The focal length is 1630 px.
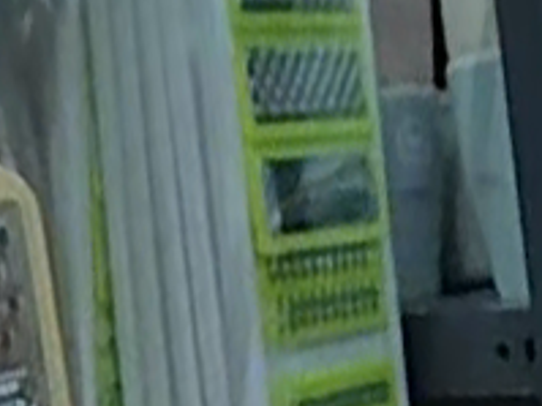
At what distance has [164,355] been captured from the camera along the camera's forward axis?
2.496 ft

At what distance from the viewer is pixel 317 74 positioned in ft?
3.217

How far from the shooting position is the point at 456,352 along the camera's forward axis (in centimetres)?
78.2

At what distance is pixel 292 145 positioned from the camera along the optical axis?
863mm

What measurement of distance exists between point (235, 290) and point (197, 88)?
90 mm

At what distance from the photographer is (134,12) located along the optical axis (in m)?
0.758

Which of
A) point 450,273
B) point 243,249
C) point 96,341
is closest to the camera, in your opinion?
point 243,249

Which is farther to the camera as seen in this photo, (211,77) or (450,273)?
(450,273)

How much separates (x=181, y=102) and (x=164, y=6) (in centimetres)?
4.6

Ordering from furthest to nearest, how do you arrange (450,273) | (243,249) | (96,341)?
(450,273) → (96,341) → (243,249)

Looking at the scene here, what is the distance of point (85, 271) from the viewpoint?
78.5cm

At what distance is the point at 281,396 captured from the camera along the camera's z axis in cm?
72.4

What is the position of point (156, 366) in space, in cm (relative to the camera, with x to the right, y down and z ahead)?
(-5.4, 7.7, 76.5)

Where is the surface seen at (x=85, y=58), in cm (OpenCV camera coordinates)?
(-8.8, -6.9, 78.1)

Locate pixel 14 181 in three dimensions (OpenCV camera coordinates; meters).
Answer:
(-0.121, -0.010, 0.767)

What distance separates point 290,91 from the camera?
102.1 cm

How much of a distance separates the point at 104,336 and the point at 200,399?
7.2cm

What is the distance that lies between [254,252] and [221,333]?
1.61 inches

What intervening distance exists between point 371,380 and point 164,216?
12.5cm

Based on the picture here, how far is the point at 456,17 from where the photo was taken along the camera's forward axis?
797mm

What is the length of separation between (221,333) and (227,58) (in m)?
0.121

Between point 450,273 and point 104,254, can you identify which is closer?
point 104,254
